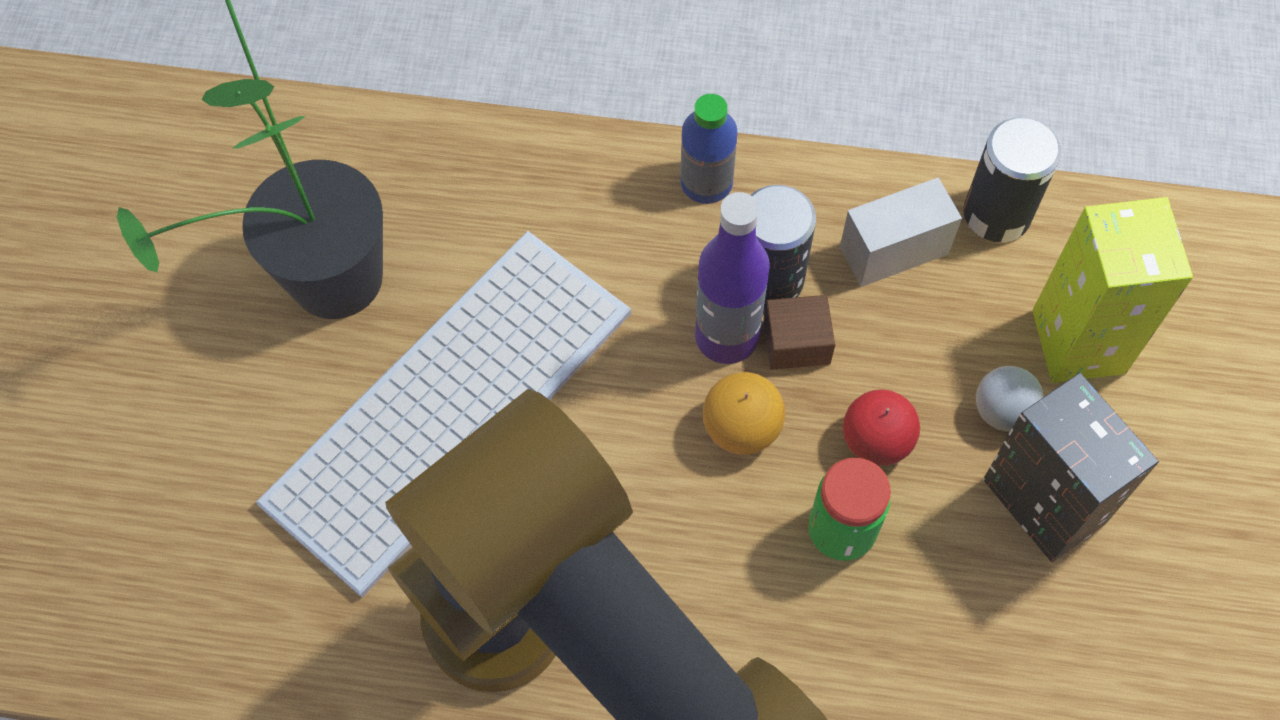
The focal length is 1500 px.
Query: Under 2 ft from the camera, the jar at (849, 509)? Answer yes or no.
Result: no
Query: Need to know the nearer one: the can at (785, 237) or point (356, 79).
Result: the can at (785, 237)
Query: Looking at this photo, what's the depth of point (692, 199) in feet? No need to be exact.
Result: roughly 5 ft
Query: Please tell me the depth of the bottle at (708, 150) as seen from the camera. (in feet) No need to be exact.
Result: roughly 5 ft
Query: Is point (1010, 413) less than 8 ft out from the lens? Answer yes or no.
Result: yes
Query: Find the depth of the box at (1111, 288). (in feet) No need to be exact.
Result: roughly 4 ft
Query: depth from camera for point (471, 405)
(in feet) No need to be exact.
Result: roughly 4 ft
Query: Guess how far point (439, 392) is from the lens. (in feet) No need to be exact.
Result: roughly 4 ft
